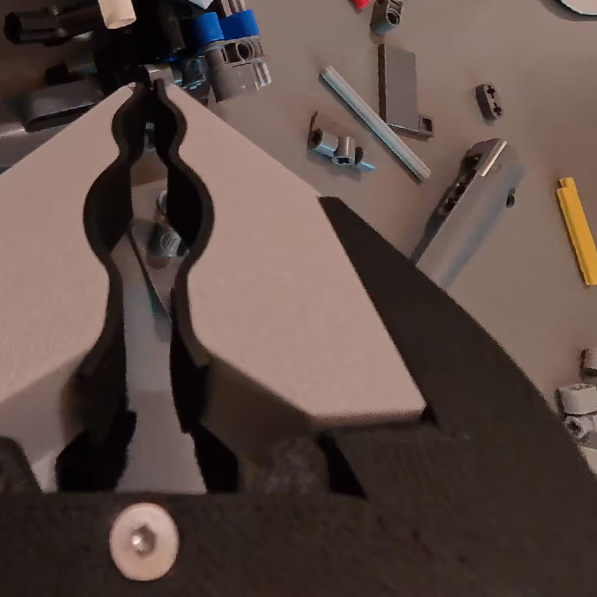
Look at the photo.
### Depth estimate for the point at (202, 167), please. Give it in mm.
98

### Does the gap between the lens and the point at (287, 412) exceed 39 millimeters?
Yes

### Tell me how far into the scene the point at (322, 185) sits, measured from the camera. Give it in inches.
7.9

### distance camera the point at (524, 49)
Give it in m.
0.268

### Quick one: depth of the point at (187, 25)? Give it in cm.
14.4

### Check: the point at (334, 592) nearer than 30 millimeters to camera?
No

